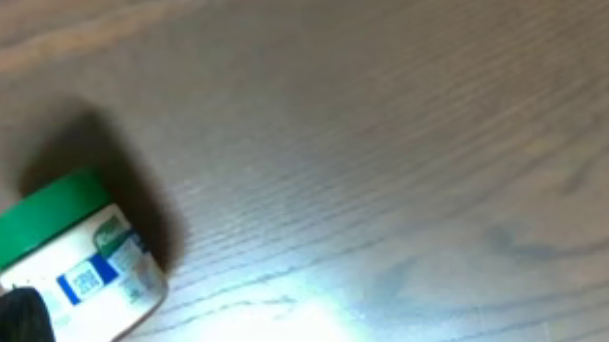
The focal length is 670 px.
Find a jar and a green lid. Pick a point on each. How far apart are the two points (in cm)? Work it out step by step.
Jar: pixel (63, 245), depth: about 32.3 cm
Green lid: pixel (67, 200), depth: about 33.9 cm
Gap across the image: about 2.0 cm
Depth gap = 33.9 - 32.3 = 1.6 cm
Total distance = sqrt(gap across the image^2 + depth gap^2) = sqrt(2.0^2 + 1.6^2) = 2.6 cm
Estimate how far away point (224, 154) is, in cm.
39.1
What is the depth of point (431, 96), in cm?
39.3
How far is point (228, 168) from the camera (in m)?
0.39
